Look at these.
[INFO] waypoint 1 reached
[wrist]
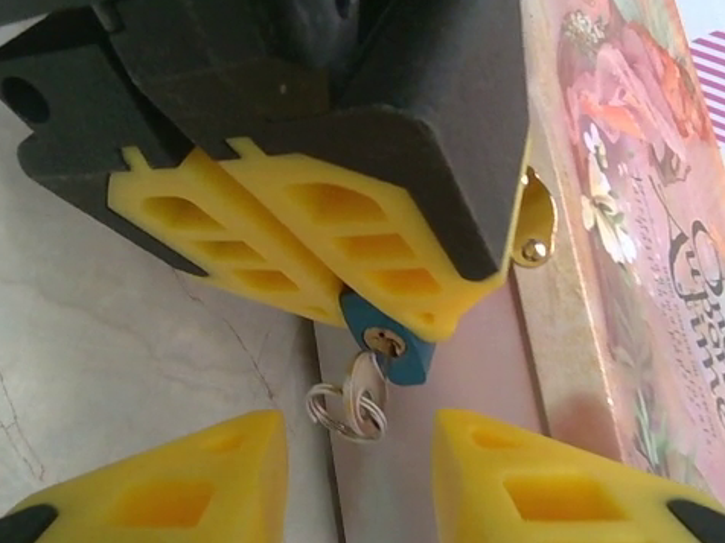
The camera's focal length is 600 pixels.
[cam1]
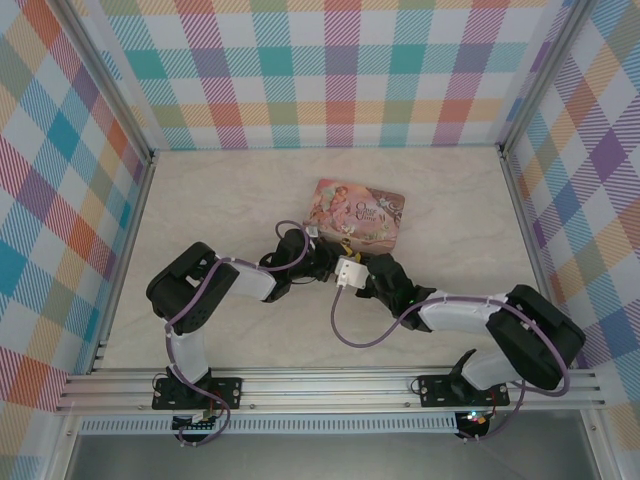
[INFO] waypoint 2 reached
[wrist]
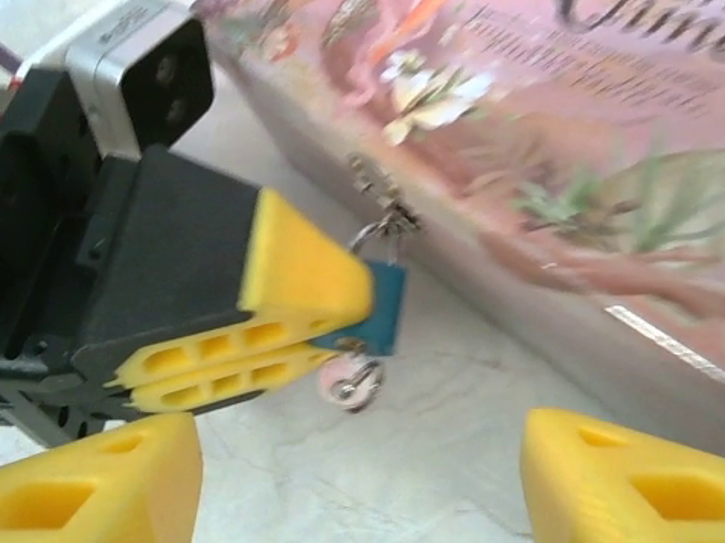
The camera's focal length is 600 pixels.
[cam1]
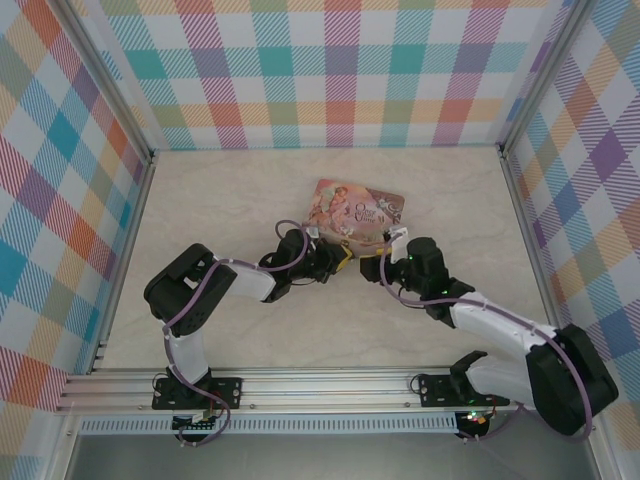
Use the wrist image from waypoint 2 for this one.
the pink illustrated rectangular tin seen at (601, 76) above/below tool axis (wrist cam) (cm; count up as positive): 4
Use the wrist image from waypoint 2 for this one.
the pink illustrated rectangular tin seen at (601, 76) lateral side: right
